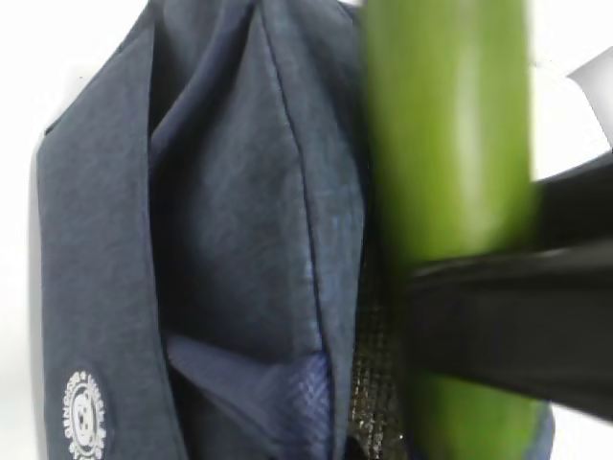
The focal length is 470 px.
Input: Less than 39 cm between the lens and the spot at (2, 411)?
Output: Yes
